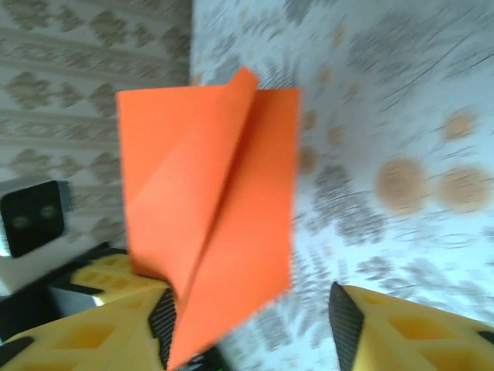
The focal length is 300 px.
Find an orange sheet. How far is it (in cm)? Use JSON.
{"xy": [210, 151], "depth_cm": 13.7}
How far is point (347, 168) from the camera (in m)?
0.252
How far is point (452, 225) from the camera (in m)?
0.179
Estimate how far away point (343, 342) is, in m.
0.090
